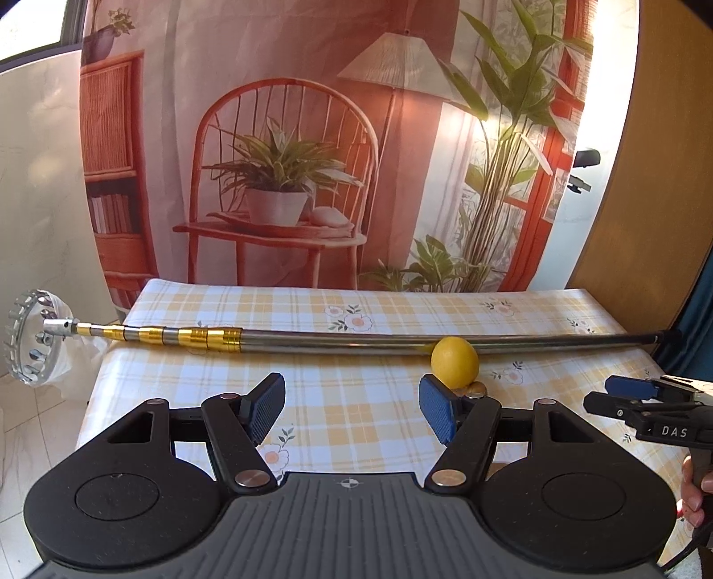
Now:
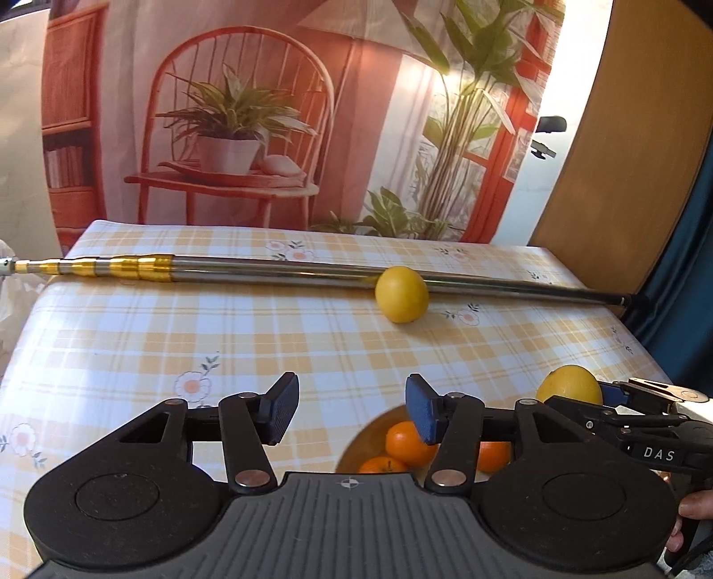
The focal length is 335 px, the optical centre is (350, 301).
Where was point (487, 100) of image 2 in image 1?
[525, 144]
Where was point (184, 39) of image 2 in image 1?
[226, 91]
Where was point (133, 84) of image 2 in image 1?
[176, 135]
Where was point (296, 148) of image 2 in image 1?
[343, 199]
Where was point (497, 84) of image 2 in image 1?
[534, 127]
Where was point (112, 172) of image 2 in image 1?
[160, 221]
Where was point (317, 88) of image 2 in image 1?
[362, 140]
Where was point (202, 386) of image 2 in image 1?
[281, 457]
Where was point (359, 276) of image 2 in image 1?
[415, 345]
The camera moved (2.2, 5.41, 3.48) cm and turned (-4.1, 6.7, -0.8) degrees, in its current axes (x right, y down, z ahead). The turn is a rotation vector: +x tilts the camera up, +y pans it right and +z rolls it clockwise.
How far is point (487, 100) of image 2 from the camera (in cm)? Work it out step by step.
Same point in image 1: (525, 144)
Lens distortion: too large to triangulate
Depth: about 62.7 cm
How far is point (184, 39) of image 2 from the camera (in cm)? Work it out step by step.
Same point in image 1: (226, 91)
Lens distortion: too large to triangulate
Depth: about 45.1 cm
